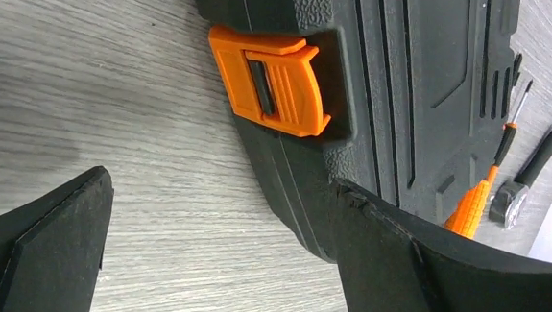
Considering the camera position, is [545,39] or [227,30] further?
[545,39]

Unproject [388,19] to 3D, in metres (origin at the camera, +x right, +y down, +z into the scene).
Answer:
(0.038, -0.047, 0.144)

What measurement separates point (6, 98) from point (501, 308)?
141mm

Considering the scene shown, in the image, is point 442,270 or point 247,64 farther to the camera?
point 247,64

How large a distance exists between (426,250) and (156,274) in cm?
14.7

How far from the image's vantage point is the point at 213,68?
0.179 m

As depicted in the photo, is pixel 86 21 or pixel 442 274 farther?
pixel 86 21

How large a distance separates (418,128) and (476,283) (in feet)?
0.409

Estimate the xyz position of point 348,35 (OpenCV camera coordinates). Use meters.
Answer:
(0.023, -0.039, 0.134)

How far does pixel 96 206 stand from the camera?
0.126 meters

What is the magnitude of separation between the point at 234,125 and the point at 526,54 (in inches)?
14.22

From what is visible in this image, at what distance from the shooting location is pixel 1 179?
134mm

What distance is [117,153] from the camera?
16.1cm

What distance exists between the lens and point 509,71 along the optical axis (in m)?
0.230

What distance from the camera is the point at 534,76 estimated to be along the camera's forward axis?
46.3cm

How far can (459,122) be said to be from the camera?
0.210m

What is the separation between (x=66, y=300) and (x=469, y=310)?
0.092 meters

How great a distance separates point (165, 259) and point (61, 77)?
10.2 cm

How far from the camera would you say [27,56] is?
126 mm

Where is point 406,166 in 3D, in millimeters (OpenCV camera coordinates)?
(56, 4, 189)

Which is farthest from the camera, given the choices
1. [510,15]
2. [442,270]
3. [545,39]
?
[545,39]

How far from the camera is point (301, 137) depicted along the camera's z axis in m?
0.158

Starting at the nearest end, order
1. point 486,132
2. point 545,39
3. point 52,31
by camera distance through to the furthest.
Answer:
point 52,31 < point 486,132 < point 545,39
